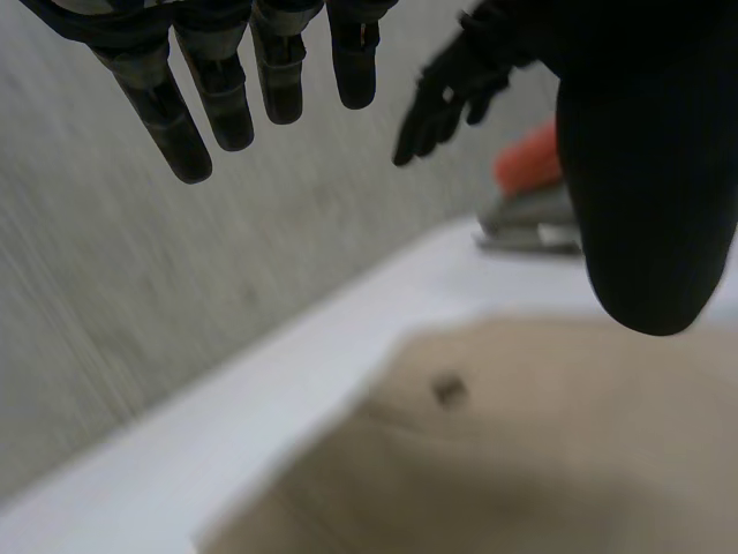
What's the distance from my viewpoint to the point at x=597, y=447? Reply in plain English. The distance from the camera to the point at x=597, y=447 is 24.3 cm.
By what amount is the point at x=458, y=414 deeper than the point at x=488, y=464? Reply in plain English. Behind the point at x=488, y=464, at a greater camera distance, sits the point at x=458, y=414, by 5.4 cm.
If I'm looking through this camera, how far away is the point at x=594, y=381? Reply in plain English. The z-distance from the camera to the point at x=594, y=381 is 29.2 cm.
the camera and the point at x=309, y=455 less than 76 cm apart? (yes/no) Yes.
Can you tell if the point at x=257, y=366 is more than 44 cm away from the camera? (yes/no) Yes.
